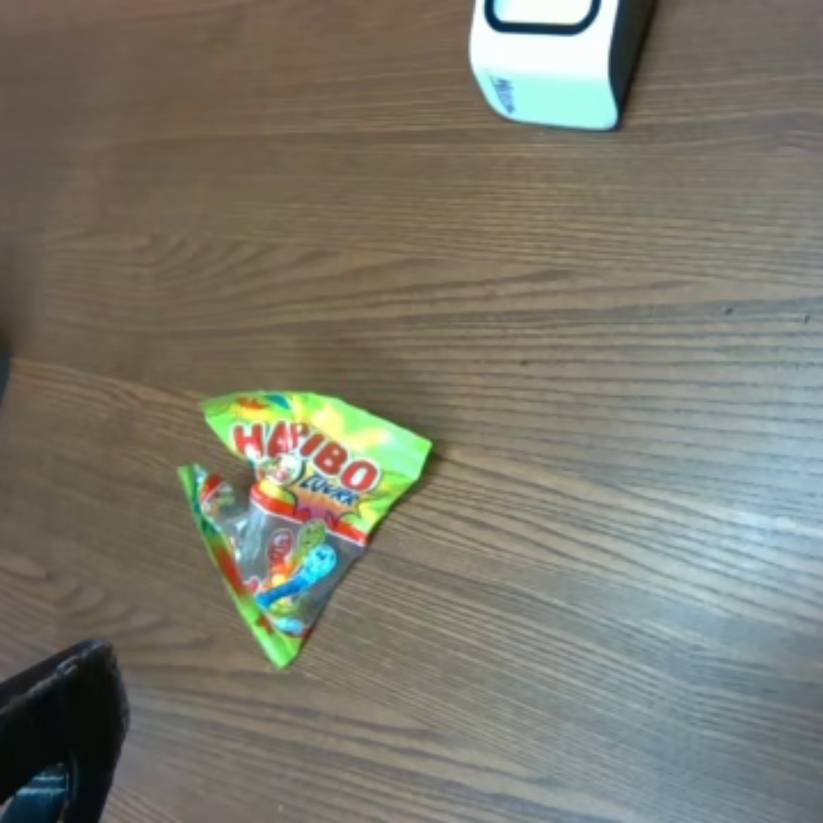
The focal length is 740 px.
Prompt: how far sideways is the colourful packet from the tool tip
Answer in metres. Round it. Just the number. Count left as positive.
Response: 0.09

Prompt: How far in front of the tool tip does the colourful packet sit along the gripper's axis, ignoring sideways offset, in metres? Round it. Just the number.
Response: 0.32

